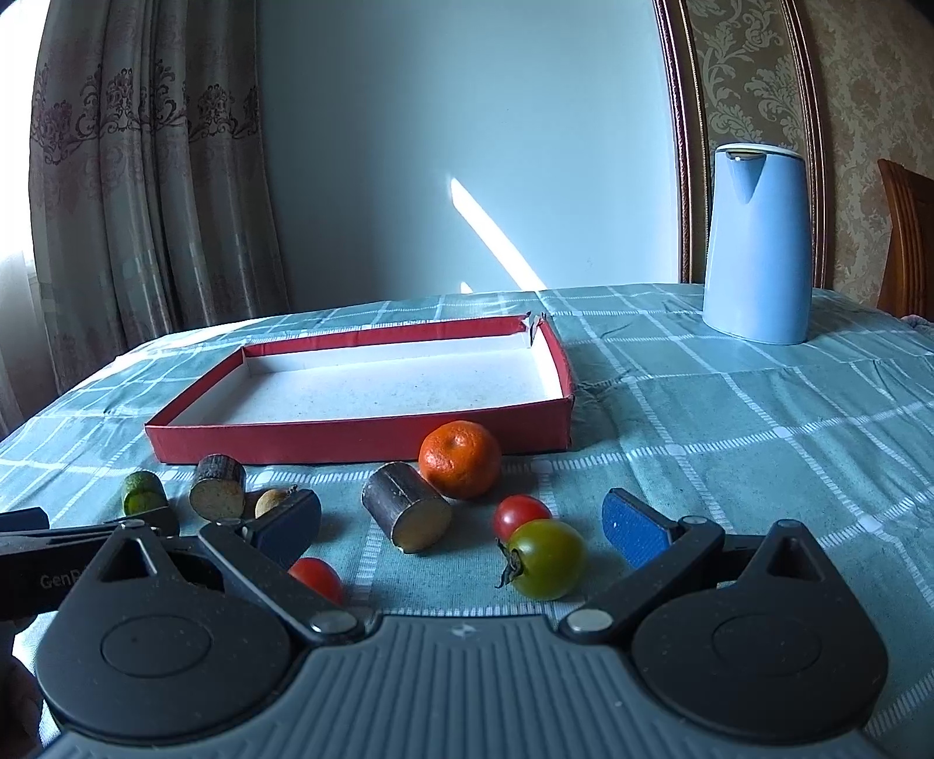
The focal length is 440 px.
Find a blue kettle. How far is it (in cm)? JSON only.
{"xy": [757, 291], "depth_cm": 40.3}
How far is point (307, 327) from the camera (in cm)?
60.3
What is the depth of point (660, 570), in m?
0.068
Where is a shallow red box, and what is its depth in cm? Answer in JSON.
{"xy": [361, 393], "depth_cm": 37.2}
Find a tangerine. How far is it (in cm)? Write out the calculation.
Pixel: (459, 457)
Opposite edges: (433, 431), (489, 487)
Apparent span = sqrt((489 - 433)**2 + (487 - 431)**2) = 79 px
Actual span ~ 4.3 cm
Distance = focal length * actual span / apparent span = 440 * 4.3 / 79 = 23.9 cm
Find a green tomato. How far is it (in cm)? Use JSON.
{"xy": [546, 554], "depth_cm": 15.9}
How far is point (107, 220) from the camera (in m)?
0.711
